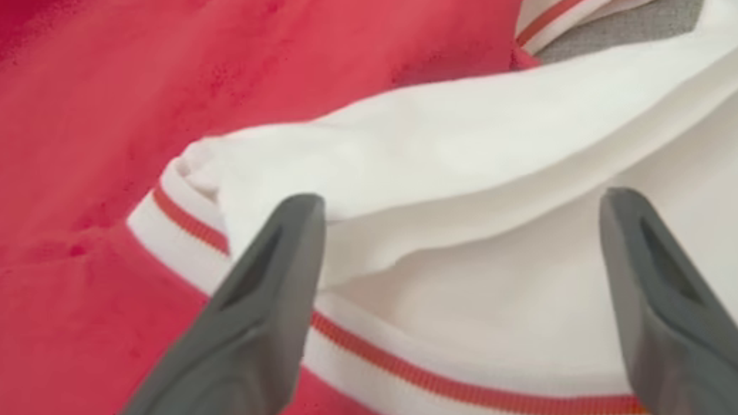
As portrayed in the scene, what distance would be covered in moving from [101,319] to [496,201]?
90 millimetres

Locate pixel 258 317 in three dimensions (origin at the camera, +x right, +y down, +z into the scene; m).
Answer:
(-0.012, 0.012, 0.084)

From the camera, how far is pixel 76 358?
0.16 metres

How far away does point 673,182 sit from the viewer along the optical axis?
130 millimetres

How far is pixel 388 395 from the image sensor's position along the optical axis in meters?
0.12

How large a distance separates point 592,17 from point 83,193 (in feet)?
0.47

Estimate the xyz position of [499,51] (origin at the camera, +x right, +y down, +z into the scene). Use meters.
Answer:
(0.032, -0.038, 0.167)

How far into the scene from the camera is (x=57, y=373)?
15.9cm

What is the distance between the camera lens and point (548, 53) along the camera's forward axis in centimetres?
18.6

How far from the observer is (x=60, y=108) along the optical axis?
22.6 cm

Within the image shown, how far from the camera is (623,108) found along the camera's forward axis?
0.413 feet

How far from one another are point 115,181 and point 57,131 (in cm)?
3.9

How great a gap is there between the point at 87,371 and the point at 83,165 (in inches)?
2.57

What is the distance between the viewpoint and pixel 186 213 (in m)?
0.15

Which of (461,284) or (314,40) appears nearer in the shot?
(461,284)

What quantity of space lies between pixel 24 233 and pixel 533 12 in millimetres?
142

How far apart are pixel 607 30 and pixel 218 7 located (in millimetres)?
118

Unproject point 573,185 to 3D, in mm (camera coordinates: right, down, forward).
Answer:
(37, -4, 124)

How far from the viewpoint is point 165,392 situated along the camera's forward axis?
0.253 ft
